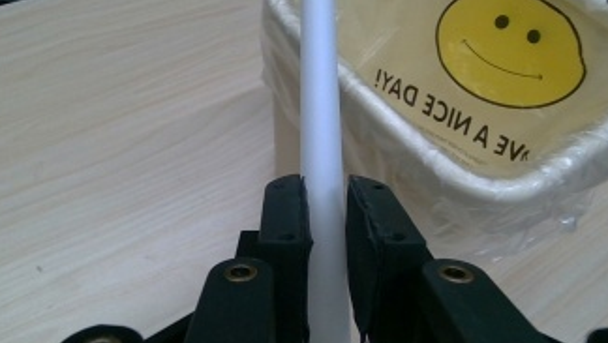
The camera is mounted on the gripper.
Is there a plain white tube in this image? (Y/N)
Y

Would the point at [511, 164] be more than 60 cm from the camera in this shot? (Y/N)
N

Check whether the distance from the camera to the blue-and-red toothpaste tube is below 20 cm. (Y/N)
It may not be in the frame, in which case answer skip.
skip

